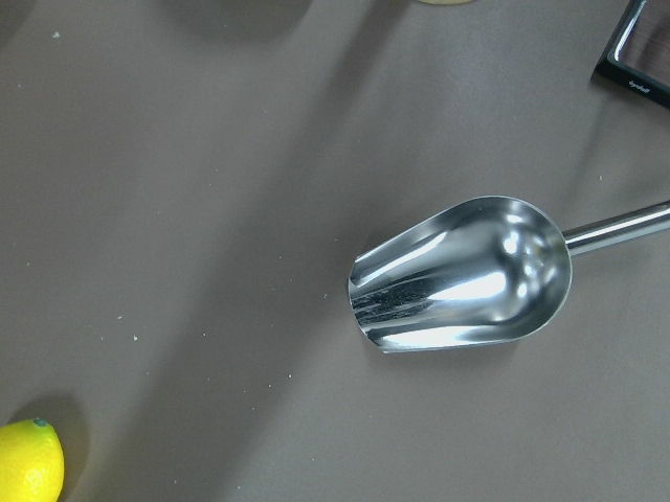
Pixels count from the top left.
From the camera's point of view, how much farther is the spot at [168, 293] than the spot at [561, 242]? about 4.7 cm
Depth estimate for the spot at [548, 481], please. about 34.3 cm
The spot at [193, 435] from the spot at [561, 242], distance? about 28.8 cm
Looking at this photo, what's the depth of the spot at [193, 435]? about 35.0 cm
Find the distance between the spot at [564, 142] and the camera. about 36.6 cm
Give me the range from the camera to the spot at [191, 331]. about 35.7 cm
